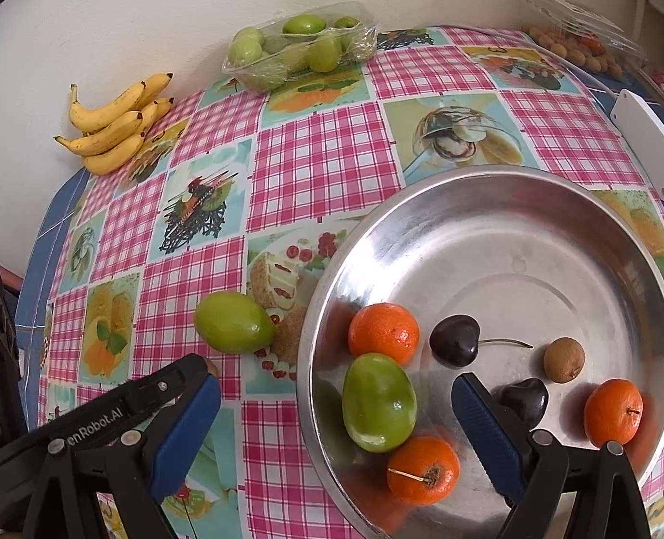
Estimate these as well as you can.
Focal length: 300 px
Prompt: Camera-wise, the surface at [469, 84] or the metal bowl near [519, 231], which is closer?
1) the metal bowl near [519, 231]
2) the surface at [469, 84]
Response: 1) the metal bowl near [519, 231]

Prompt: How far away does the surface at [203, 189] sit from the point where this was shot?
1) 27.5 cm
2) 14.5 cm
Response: 1) 27.5 cm

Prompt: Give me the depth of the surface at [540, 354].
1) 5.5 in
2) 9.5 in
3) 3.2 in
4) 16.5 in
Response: 1) 5.5 in

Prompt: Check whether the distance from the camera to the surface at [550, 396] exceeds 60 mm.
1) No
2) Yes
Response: 2) Yes

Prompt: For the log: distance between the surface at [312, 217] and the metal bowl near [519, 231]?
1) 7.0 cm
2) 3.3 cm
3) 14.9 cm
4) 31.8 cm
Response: 3) 14.9 cm

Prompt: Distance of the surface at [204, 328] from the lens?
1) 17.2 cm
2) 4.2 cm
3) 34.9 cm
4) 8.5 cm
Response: 1) 17.2 cm

